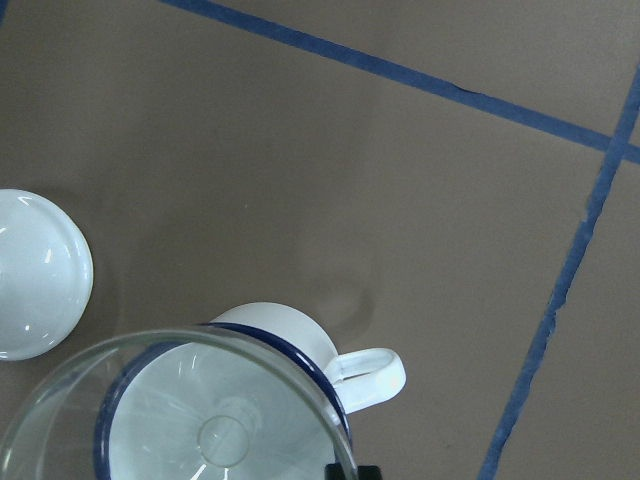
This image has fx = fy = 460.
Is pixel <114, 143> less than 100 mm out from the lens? No
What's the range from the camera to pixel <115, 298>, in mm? Roughly 297 mm
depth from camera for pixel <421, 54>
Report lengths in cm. Roughly 27.7 cm
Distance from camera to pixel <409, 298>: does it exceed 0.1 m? Yes
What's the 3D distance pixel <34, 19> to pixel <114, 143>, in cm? Roughly 9.6 cm
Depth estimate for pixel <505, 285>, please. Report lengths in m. Roughly 0.278 m
